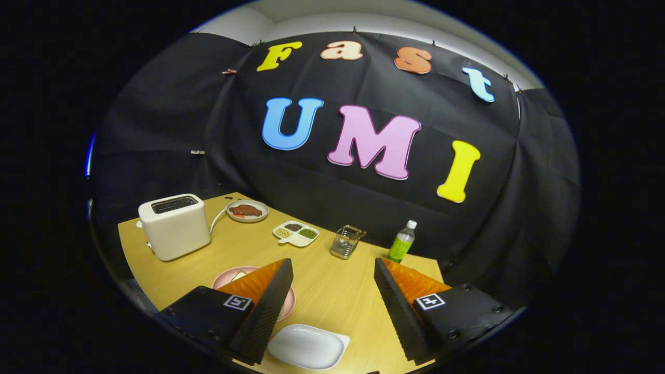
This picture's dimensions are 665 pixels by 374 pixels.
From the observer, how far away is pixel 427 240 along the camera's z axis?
0.701m

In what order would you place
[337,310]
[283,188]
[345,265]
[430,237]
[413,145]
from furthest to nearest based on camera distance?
[283,188] → [430,237] → [413,145] → [345,265] → [337,310]

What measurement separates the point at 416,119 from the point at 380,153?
9.52 inches

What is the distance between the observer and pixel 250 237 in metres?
0.532

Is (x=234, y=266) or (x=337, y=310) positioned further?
(x=234, y=266)

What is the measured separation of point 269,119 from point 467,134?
96.6cm

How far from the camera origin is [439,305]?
56 mm

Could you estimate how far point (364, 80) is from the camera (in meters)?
0.605

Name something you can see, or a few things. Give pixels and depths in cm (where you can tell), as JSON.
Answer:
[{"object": "white tray", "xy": [308, 346]}, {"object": "toaster", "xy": [173, 226]}, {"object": "wire holder", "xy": [346, 241]}, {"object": "bench", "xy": [332, 291], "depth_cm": 37.7}, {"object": "pink plate", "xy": [222, 280], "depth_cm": 28.8}, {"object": "small metal plate", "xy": [247, 211], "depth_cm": 69.4}]

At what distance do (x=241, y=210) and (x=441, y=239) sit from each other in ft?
3.105

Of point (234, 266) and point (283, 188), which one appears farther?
point (283, 188)

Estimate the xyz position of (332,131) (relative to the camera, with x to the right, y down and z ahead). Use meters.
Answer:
(-0.019, -0.312, 0.701)

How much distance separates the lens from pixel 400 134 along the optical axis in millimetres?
627

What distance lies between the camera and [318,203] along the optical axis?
79.9 cm

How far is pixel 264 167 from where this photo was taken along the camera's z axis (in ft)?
2.768

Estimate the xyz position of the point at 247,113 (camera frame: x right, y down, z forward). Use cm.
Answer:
(-53.0, -54.5, 80.2)

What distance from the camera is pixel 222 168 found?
0.929m

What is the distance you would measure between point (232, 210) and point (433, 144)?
0.931 m
